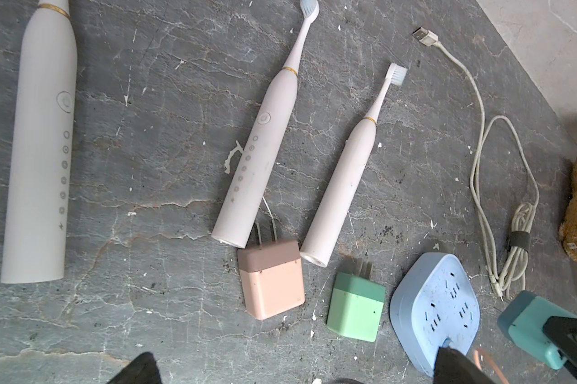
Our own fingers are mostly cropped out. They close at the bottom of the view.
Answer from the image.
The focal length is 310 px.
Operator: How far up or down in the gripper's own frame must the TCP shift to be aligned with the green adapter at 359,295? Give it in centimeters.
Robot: It's 8.9 cm down.
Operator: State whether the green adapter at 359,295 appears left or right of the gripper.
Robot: The green adapter at 359,295? right.
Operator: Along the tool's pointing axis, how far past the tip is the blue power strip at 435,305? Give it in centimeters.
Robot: Approximately 15.7 cm.
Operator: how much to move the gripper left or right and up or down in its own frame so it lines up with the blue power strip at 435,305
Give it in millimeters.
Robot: Move 130 mm right and 127 mm down.
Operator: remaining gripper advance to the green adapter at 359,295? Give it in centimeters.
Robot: Approximately 12.8 cm.
